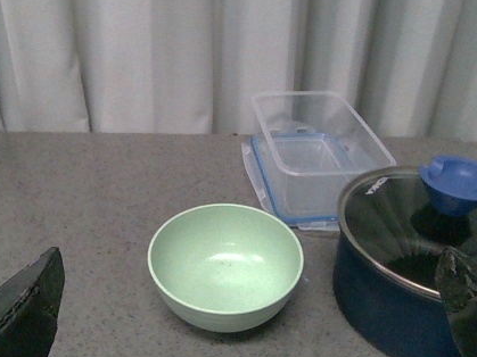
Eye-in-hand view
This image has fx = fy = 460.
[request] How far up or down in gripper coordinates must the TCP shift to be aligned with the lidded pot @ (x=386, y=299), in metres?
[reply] 0.198 m down.
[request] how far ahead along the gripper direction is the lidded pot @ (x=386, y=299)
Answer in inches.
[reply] 6.7 in.
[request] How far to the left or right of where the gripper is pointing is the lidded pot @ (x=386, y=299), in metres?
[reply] 0.131 m right.
